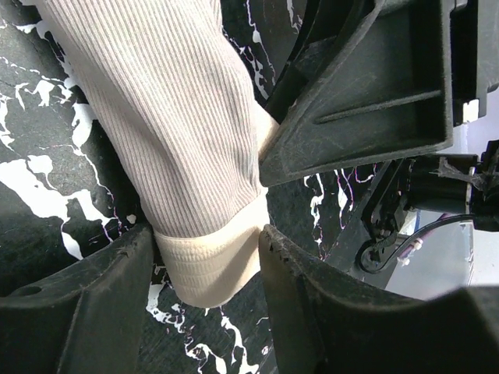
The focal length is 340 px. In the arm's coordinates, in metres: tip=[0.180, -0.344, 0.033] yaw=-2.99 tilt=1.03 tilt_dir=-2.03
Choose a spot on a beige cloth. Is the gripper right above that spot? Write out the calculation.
Beige cloth: at (166, 85)
Where the gripper would land: (204, 230)
Error right in the image ≈ -0.030 m
Error up in the image ≈ 0.057 m
Image right, in the arm's axes = (cos(yaw), sin(yaw)) = (cos(-2.99), sin(-2.99)) = (-0.989, -0.151)
Image up, in the arm's axes = (-sin(yaw), cos(yaw)) = (0.151, -0.989)
Move = error right × image right + error up × image up = -0.030 × (-0.989, -0.151) + 0.057 × (0.151, -0.989) = (0.038, -0.052) m
Goal = tip + move = (0.180, -0.344) + (0.038, -0.052) = (0.218, -0.396) m
Distance to move = √(0.038² + (-0.052)²) = 0.064 m
Lined up (within 0.02 m)? 0.064 ≥ 0.02, so no
